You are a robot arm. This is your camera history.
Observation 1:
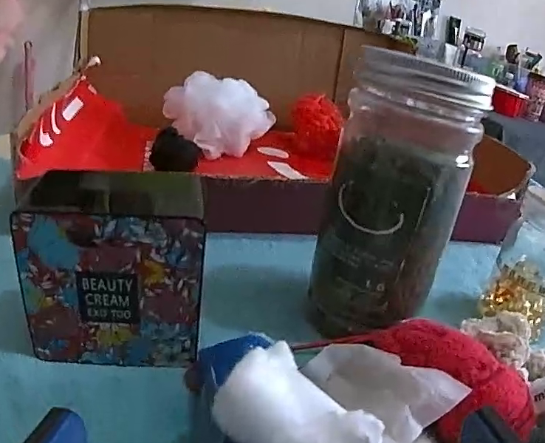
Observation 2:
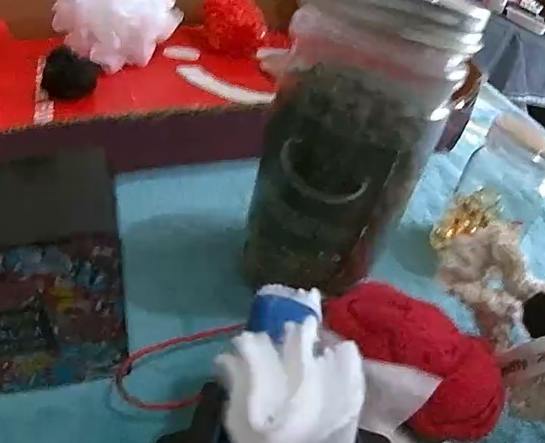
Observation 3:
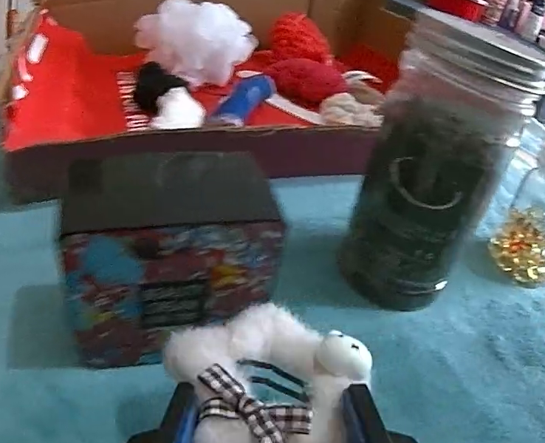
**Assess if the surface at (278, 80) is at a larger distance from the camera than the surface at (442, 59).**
Yes.

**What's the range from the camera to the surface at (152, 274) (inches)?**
Approximately 5.2 inches.

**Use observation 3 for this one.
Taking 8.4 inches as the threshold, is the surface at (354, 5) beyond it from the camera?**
Yes.

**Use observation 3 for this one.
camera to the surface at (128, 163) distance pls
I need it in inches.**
Approximately 5.7 inches.

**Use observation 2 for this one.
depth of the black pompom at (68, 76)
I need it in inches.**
Approximately 10.4 inches.

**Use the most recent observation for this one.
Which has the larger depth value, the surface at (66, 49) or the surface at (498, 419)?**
The surface at (66, 49).

